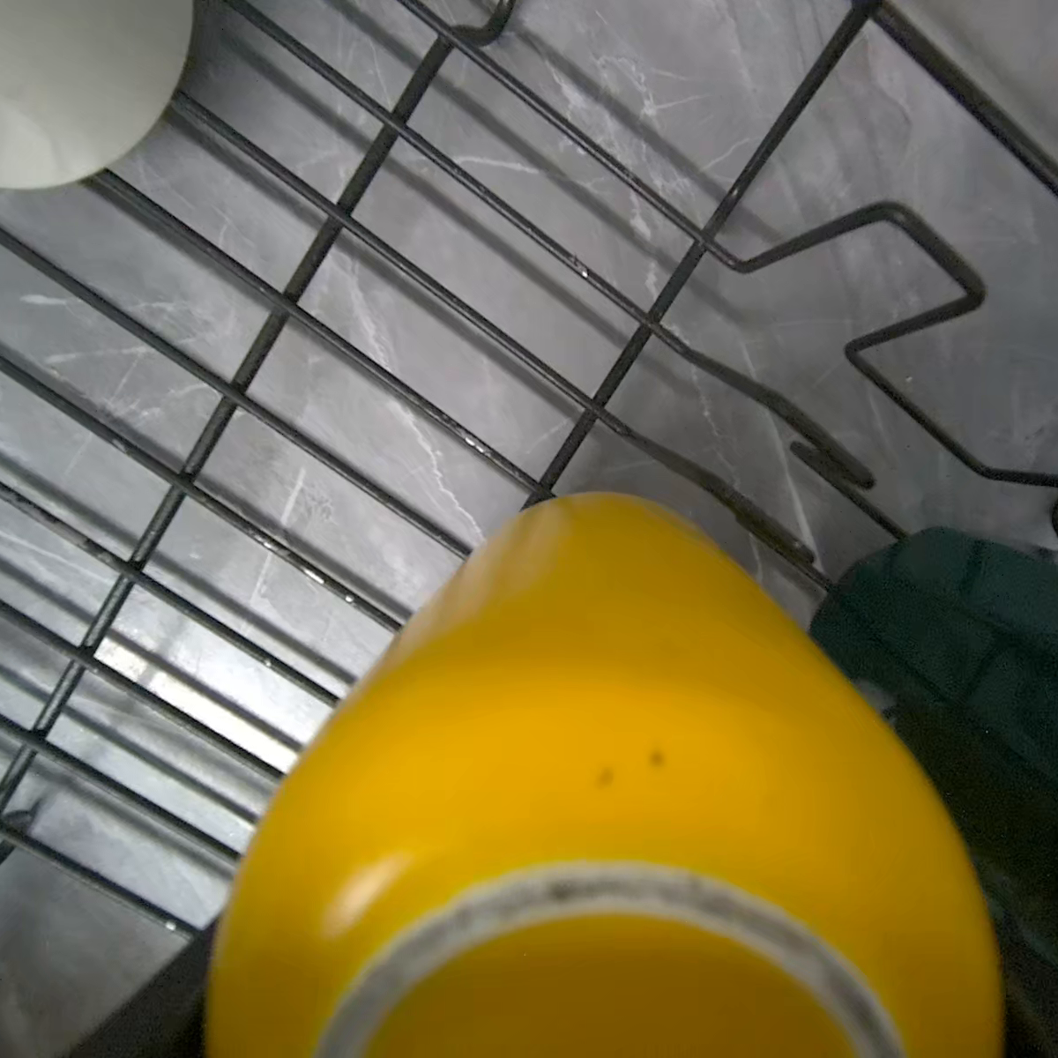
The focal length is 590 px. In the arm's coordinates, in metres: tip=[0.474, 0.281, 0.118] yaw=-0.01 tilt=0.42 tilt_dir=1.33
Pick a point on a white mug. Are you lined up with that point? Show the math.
White mug: at (14, 93)
Where the gripper would land: (559, 668)
Error right in the image ≈ -0.111 m
Error up in the image ≈ 0.126 m
Image right, in the arm's axes = (cos(yaw), sin(yaw)) = (cos(-0.01), sin(-0.01)) = (1.000, -0.010)
Image up, in the arm's axes = (-sin(yaw), cos(yaw)) = (0.010, 1.000)
Move = error right × image right + error up × image up = -0.111 × (1.000, -0.010) + 0.126 × (0.010, 1.000) = (-0.110, 0.127) m
Goal = tip + move = (0.474, 0.281) + (-0.110, 0.127) = (0.364, 0.408) m
Distance to move = √((-0.110)² + 0.127²) = 0.168 m
Lined up (within 0.02 m)? 0.168 ≥ 0.02, so no
